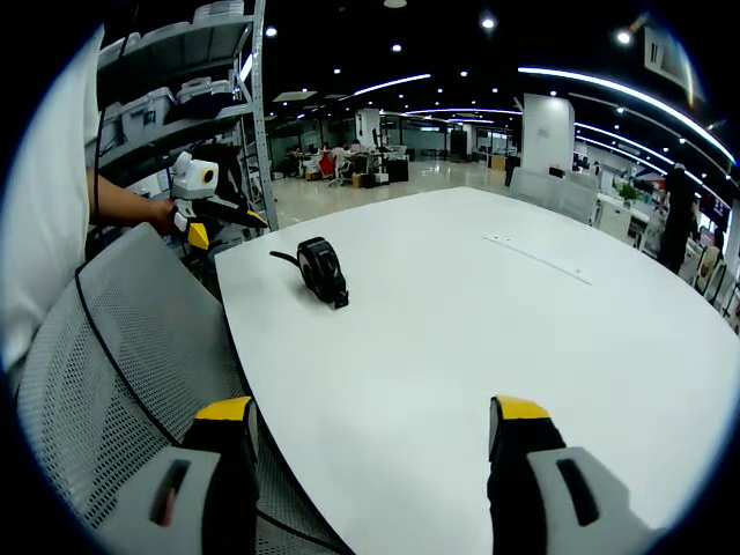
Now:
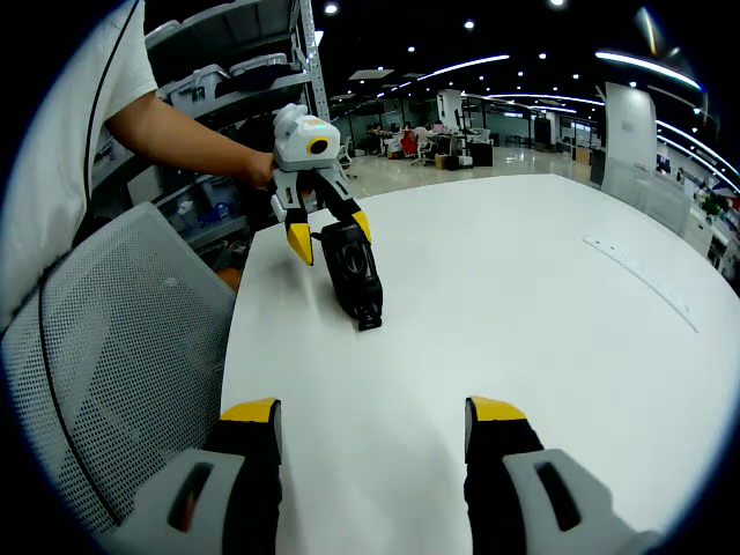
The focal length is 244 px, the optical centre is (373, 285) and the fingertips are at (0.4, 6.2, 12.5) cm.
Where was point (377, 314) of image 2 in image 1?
[345, 297]
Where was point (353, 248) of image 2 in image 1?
[327, 254]
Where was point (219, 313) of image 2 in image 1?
[214, 319]
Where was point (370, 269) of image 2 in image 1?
[337, 268]
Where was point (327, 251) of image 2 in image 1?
[308, 258]
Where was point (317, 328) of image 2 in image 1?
[303, 314]
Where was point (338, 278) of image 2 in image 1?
[316, 275]
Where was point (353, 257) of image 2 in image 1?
[328, 260]
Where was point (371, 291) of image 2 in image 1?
[338, 283]
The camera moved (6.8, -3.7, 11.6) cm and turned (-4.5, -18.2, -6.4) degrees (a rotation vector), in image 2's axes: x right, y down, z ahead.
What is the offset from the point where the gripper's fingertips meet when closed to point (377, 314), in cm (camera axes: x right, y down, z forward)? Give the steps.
Same point in image 1: (345, 297)
Lens distortion: small
Corrected for the turn = (345, 297) rotated by (4.5, 18.2, 6.4) degrees = (423, 279)
Disparity in x = 423 - 377 = 46 px
Pixels from centre = 423 - 373 = 50 px
Depth = (focal length * move right - pixels from centre * move ahead) / disparity = (244 * 6.8 - 50 * 11.6) / 46 = (1659.2 - 580) / 46 = 1079.2 / 46 = 23.5 cm
Right of the camera = (x - centre x) * depth / focal length = (377 - 373) * 23.5 / 244 = 0.4 cm
Down from the camera = (y - centre y) * depth / focal length = (314 - 285) * 23.5 / 244 = 2.8 cm
Offset = (right, down, depth) - fingertips = (0.4, 2.8, 23.5) - (0.4, 6.2, 12.5) = (0.0, -3.4, 11.0) cm
Between the fingers? no
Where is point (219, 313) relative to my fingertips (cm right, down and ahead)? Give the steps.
Same point in image 1: (214, 319)
Lens distortion: large, but it has little effect on this depth
Corrected for the turn = (214, 319) rotated by (4.5, 18.2, 6.4) degrees = (307, 285)
Disparity in x = 307 - 219 = 88 px
Pixels from centre = 307 - 373 = -66 px
Depth = (focal length * move right - pixels from centre * move ahead) / disparity = (244 * 6.8 - (-66) * 11.6) / 88 = (1659.2 - (-765.6)) / 88 = 2424.8 / 88 = 27.6 cm
Right of the camera ≈ -20.5 cm
Down from the camera ≈ 3.7 cm
Offset = (right, down, depth) - fingertips = (-20.5, 3.7, 27.6) - (0.4, 6.2, 12.5) = (-20.9, -2.5, 15.1) cm
Between the fingers? no
